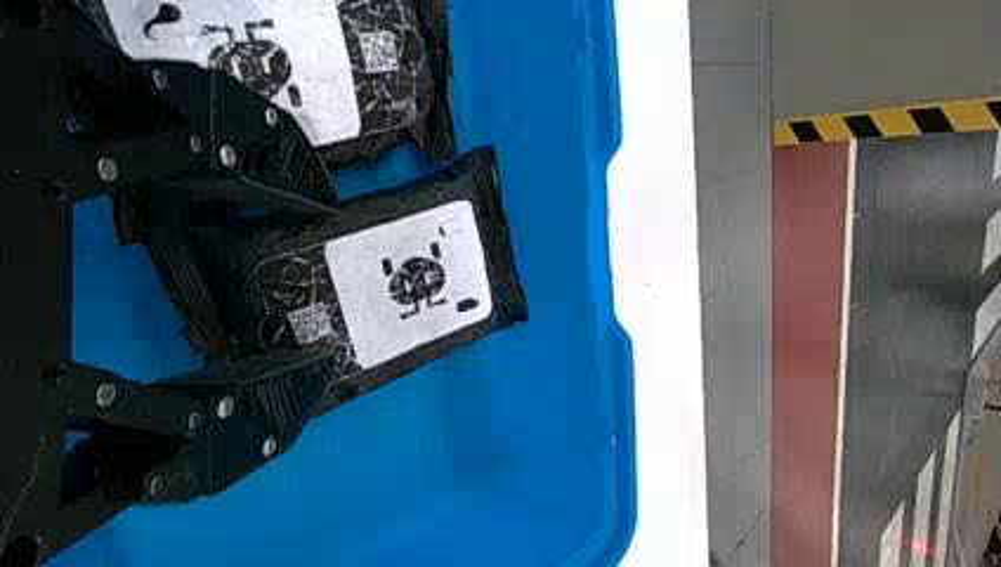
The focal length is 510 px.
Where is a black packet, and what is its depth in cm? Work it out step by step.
Pixel: (376, 284)
Edges: (193, 323), (512, 255)
Span in pixels = √((512 − 193)² + (323 − 255)²) = 326 px
Actual span ≈ 13.0 cm
Distance from the camera = focal length × actual span / span in pixels = 510 × 13.0 / 326 = 20.3 cm
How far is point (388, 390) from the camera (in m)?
0.256
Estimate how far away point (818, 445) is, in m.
2.772
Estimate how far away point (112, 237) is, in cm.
17.8
